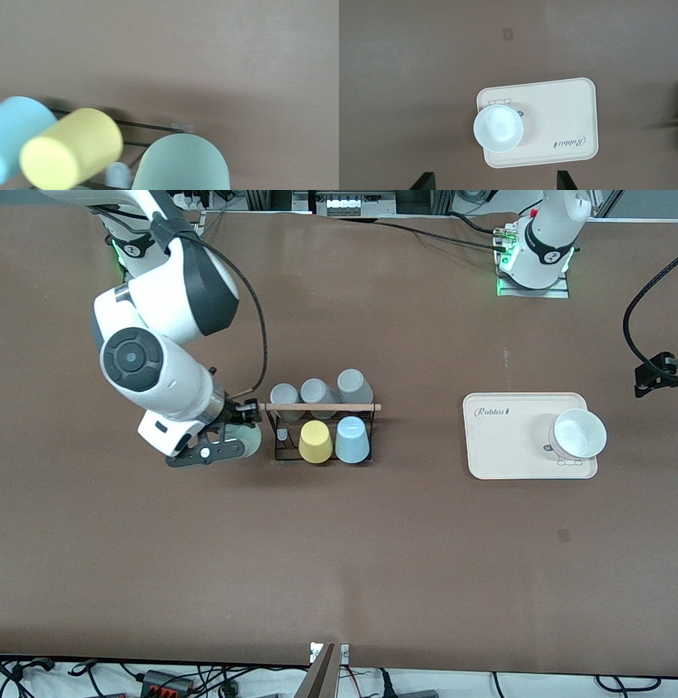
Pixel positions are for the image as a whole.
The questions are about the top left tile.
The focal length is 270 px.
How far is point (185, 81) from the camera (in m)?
0.374
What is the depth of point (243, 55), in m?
0.357
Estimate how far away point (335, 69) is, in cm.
34.9
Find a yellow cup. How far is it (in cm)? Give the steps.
Location: (72, 148)
Edges: (28, 179), (115, 122)
Span in pixels = √((115 - 28)² + (179 - 122)²) = 104 px
True span ≈ 10.4 cm
Depth = focal length × true span / span in pixels = 270 × 10.4 / 104 = 27.0 cm
